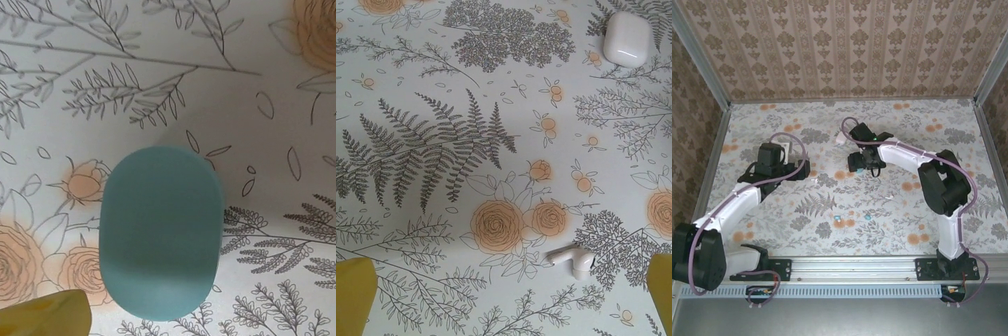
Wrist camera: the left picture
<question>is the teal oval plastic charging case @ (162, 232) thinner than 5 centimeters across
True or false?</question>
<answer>true</answer>
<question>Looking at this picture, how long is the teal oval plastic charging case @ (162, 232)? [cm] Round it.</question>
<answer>6</answer>
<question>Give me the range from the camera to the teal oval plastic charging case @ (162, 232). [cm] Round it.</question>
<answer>9</answer>
